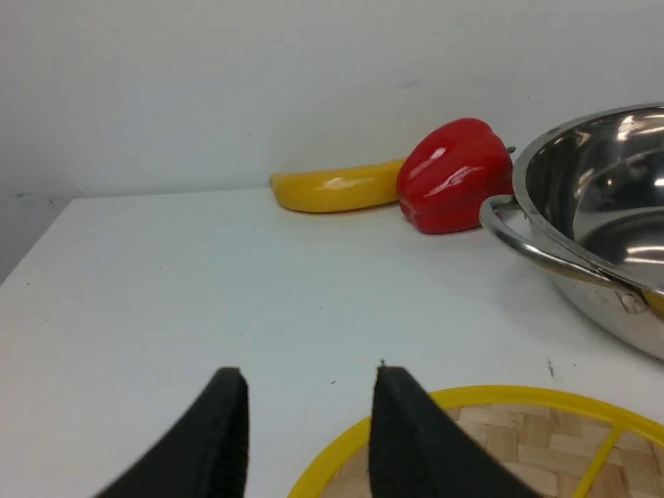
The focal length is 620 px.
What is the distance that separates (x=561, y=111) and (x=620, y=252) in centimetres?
15.4

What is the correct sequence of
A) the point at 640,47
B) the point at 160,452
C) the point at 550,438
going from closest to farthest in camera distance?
the point at 160,452
the point at 550,438
the point at 640,47

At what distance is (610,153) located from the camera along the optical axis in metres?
0.475

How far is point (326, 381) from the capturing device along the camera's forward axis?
35.7 cm

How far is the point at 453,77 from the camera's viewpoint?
0.529 meters

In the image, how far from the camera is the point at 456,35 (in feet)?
1.674

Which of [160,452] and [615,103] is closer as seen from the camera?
[160,452]

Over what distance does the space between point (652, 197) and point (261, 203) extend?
1.013ft

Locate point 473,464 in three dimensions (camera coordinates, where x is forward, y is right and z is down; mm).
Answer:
(82, 18, 28)

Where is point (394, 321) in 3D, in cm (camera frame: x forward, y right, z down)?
(40.1, 4.0, 4.6)

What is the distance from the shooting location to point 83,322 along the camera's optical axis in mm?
417

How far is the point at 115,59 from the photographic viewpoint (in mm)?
518

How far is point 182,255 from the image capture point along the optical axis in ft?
1.591

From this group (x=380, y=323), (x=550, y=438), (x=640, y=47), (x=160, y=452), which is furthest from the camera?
(x=640, y=47)

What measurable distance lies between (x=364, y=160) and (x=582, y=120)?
184 mm

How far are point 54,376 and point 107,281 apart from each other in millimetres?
103

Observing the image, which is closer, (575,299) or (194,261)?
(575,299)

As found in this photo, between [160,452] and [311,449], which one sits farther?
[311,449]

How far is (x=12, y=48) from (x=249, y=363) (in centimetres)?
35.0

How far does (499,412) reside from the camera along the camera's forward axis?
321mm

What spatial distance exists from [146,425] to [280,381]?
0.254 ft

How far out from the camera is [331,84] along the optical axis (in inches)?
20.98

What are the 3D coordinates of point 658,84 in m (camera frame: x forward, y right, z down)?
(0.531, 0.267, -0.135)
